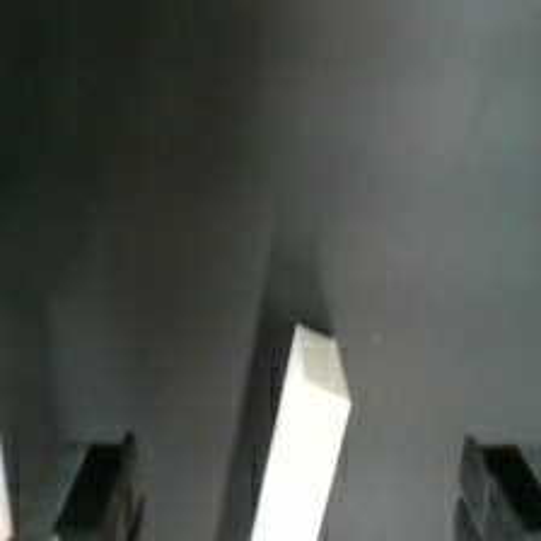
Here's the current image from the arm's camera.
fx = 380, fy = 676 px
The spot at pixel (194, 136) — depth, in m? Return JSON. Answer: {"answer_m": 0.16}
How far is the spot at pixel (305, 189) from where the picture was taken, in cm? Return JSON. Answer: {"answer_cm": 17}
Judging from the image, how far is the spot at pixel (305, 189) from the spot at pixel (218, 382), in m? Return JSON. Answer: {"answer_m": 0.07}
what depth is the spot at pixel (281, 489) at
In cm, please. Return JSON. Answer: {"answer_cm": 17}
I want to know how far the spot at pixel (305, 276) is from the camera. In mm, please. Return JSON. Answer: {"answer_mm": 179}
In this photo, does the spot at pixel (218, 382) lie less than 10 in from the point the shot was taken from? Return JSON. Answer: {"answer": true}
